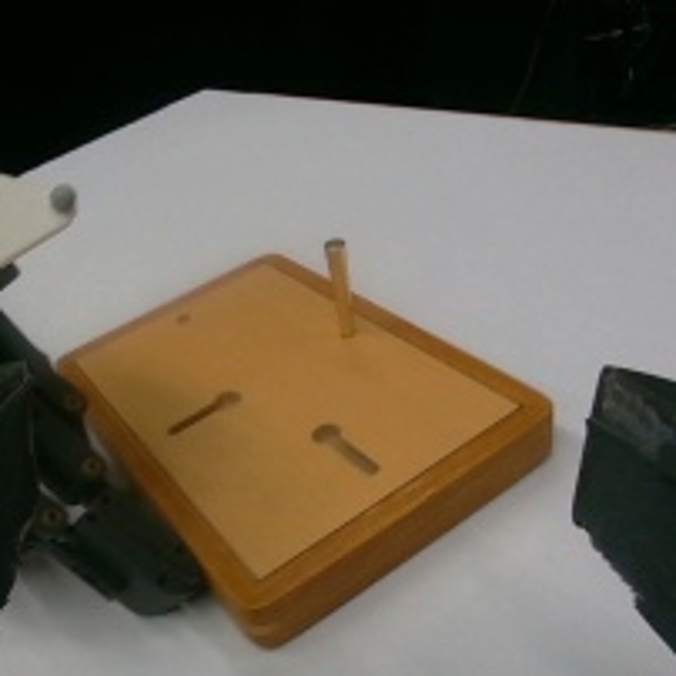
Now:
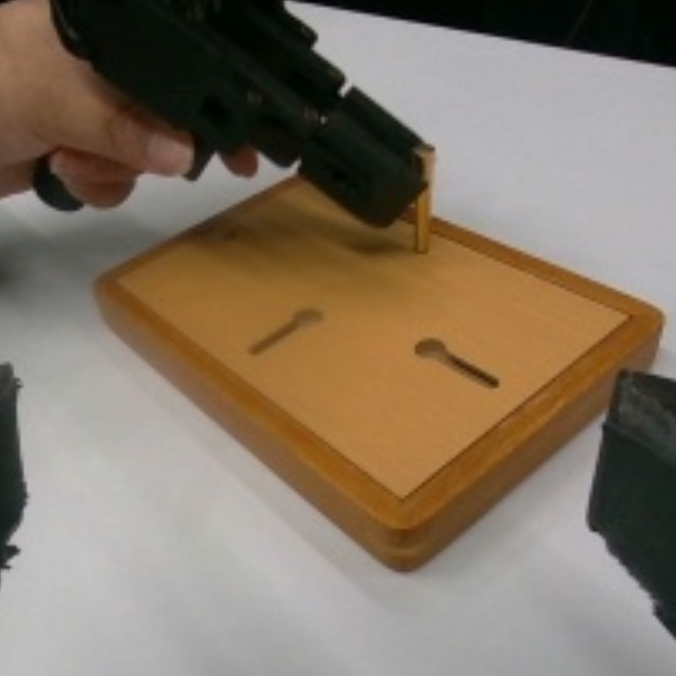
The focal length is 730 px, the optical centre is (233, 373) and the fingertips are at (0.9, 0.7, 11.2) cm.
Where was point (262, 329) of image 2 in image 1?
[185, 410]
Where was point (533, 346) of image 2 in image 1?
[421, 434]
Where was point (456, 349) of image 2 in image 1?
[350, 435]
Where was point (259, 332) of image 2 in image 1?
[181, 414]
